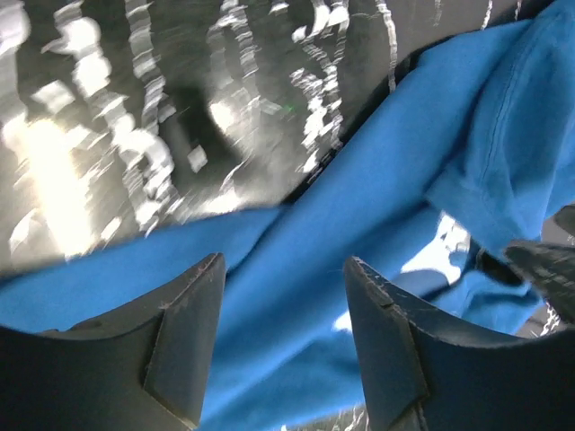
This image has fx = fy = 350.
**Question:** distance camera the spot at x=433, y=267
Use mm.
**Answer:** 241 millimetres

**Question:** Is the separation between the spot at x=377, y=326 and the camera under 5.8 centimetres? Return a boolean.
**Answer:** false

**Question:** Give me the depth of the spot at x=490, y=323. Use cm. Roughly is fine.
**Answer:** 27 centimetres

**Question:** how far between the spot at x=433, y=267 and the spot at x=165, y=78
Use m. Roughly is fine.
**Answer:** 0.20 metres

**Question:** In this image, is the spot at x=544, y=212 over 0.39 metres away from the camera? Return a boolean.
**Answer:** false

